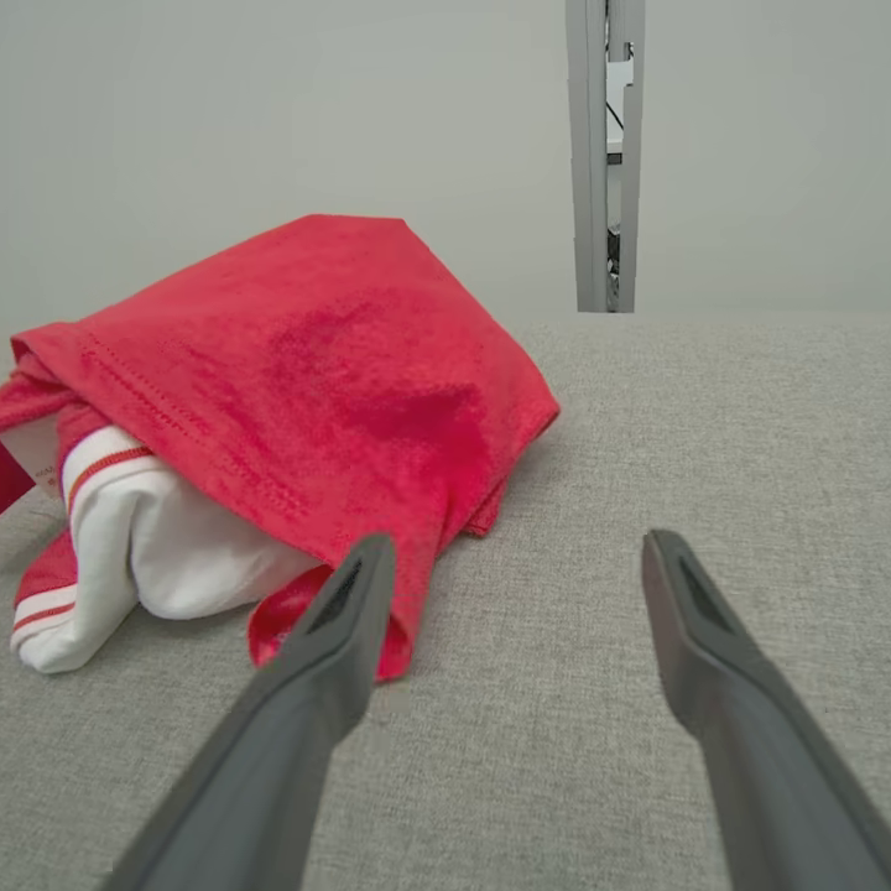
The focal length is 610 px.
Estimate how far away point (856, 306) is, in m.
0.63
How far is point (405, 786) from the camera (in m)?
0.16
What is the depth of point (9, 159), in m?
0.71
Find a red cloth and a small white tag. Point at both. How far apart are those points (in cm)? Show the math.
Red cloth: pixel (307, 366), depth ~ 20.1 cm
Small white tag: pixel (27, 441), depth ~ 19.4 cm
Gap across the image ~ 9.2 cm
Depth gap = 20.1 - 19.4 = 0.7 cm
Straight-line distance = sqrt(gap across the image**2 + depth gap**2) = sqrt(9.2**2 + 0.7**2) = 9.2 cm
